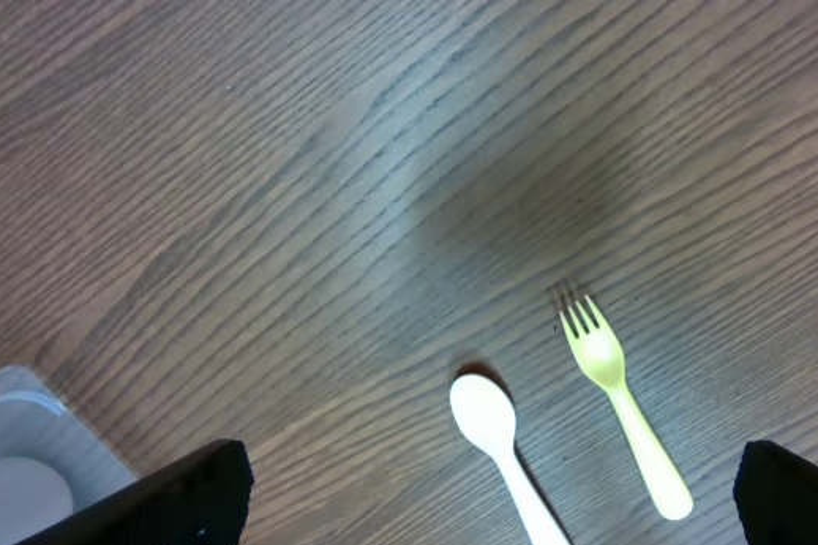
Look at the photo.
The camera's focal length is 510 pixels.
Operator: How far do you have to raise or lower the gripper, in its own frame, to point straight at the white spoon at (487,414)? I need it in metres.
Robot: down 0.119 metres
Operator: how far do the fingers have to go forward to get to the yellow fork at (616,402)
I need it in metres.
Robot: 0.165 metres
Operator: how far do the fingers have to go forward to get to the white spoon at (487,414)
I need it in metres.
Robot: 0.163 metres
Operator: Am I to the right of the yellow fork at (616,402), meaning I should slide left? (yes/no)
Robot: no
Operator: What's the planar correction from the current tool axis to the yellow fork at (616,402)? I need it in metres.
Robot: right 0.074 metres, down 0.111 metres
